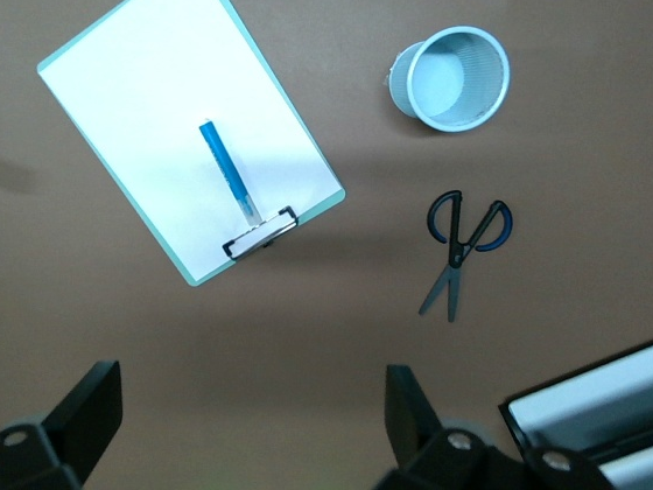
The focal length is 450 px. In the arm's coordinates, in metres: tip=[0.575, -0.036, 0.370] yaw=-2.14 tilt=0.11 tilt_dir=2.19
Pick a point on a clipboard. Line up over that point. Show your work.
Clipboard: at (171, 61)
Where the gripper would land: (287, 194)
Offset right in the image ≈ -0.125 m
Offset up in the image ≈ 0.149 m
Image right, in the arm's axes = (cos(yaw), sin(yaw)) = (cos(-2.14), sin(-2.14)) = (-0.539, -0.842)
Image up, in the arm's axes = (-sin(yaw), cos(yaw)) = (0.842, -0.539)
Move = offset right × image right + offset up × image up = -0.125 × (-0.539, -0.842) + 0.149 × (0.842, -0.539) = (0.193, 0.025) m
Goal = tip + move = (0.575, -0.036) + (0.193, 0.025) = (0.768, -0.011) m
Length of the move = √(0.193² + 0.025²) = 0.195 m
Lined up before moving (within 0.02 m)? 0.195 ≥ 0.02, so no
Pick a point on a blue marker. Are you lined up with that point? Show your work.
Blue marker: at (208, 128)
Where the gripper would land: (287, 194)
Offset right in the image ≈ -0.086 m
Offset up in the image ≈ 0.077 m
Image right, in the arm's axes = (cos(yaw), sin(yaw)) = (cos(-2.14), sin(-2.14)) = (-0.539, -0.842)
Image up, in the arm's axes = (-sin(yaw), cos(yaw)) = (0.842, -0.539)
Move = offset right × image right + offset up × image up = -0.086 × (-0.539, -0.842) + 0.077 × (0.842, -0.539) = (0.111, 0.031) m
Goal = tip + move = (0.575, -0.036) + (0.111, 0.031) = (0.686, -0.005) m
Length of the move = √(0.111² + 0.031²) = 0.115 m
Lined up (within 0.02 m)? 0.115 ≥ 0.02, so no
